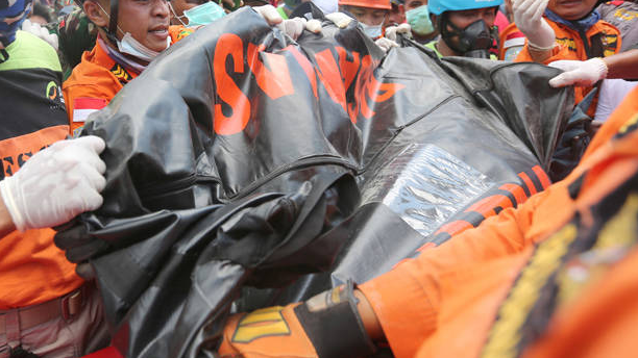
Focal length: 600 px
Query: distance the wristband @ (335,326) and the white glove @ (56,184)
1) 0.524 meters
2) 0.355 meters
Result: 2) 0.355 meters
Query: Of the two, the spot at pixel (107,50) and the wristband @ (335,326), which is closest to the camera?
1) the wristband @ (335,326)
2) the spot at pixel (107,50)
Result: 1) the wristband @ (335,326)
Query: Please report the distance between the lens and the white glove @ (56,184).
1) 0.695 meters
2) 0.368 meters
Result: 1) 0.695 meters
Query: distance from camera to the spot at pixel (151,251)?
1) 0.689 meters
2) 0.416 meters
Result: 1) 0.689 meters
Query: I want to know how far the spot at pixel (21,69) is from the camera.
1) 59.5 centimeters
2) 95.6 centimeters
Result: 2) 95.6 centimeters
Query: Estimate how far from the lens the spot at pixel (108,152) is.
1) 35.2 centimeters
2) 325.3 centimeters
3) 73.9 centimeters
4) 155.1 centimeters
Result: 3) 73.9 centimeters
